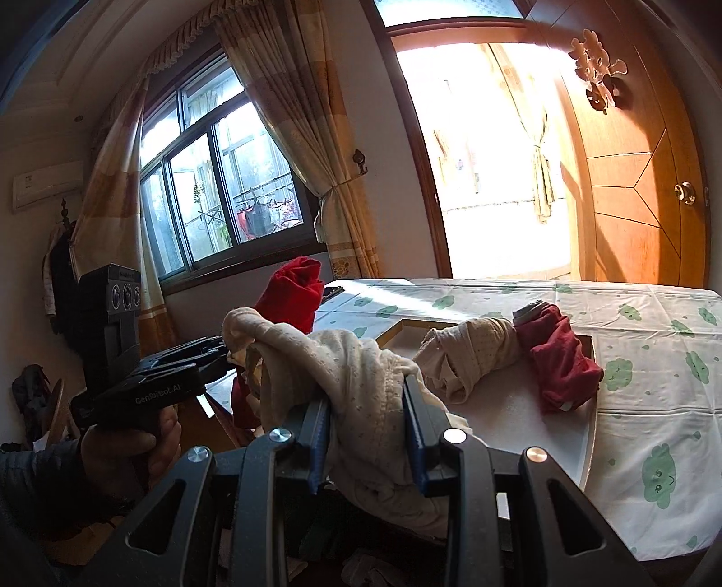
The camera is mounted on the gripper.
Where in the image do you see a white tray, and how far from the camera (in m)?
(497, 416), 0.248 m

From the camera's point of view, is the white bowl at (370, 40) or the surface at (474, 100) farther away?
not visible

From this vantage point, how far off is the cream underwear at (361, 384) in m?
around 0.103 m

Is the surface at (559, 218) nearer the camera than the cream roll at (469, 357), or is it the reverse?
the cream roll at (469, 357)

